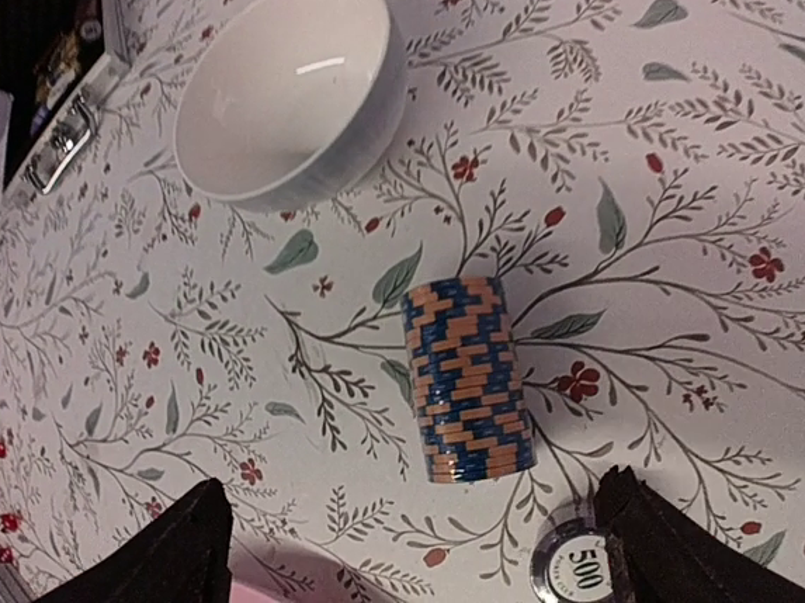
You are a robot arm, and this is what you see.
three-part end effector move to the white bowl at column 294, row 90	0.062 m to the left / 0.068 m up / 0.195 m forward.
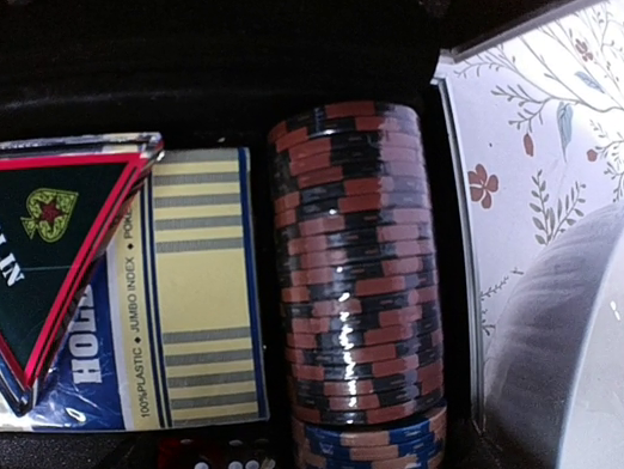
three-part end effector move to the striped card deck at column 183, row 306	0.027 m to the left / 0.038 m up / 0.011 m forward.
